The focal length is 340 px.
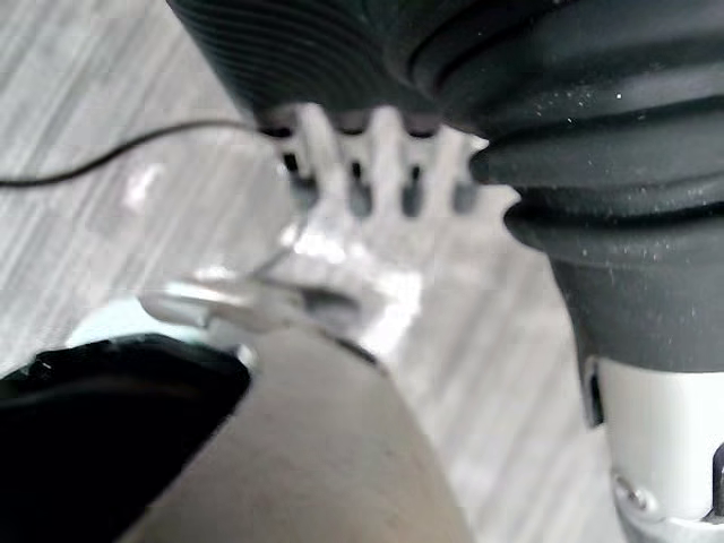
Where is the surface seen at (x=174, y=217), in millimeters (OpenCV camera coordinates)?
(-303, -98, 523)

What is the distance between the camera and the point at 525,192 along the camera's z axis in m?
0.070

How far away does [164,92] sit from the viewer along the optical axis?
1.701ft

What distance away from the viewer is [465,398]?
58.1 cm

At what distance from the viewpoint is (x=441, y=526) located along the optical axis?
0.149m

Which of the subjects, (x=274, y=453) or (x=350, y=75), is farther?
(x=274, y=453)

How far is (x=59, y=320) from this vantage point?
0.511m

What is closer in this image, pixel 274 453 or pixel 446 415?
pixel 274 453

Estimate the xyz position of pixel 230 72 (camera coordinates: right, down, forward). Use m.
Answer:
(-0.034, -0.049, 0.080)

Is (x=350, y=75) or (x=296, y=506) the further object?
(x=296, y=506)

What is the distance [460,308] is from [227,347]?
449mm

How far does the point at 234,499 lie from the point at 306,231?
1.504 feet

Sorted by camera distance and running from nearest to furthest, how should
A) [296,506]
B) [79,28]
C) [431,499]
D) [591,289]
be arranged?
1. [591,289]
2. [296,506]
3. [431,499]
4. [79,28]

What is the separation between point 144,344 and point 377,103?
6.52 inches

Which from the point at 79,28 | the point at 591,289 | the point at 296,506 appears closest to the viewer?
the point at 591,289

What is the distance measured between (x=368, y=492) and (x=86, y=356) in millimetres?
147

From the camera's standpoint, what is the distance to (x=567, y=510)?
611 mm

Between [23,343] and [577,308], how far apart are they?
72.1 cm

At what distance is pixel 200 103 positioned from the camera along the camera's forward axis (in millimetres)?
523

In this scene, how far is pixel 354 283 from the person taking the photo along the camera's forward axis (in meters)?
0.552

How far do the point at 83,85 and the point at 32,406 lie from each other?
59.1 centimetres

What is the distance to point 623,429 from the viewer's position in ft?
0.245

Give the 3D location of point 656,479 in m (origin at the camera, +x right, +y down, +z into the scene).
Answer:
(0.062, 0.043, 0.075)
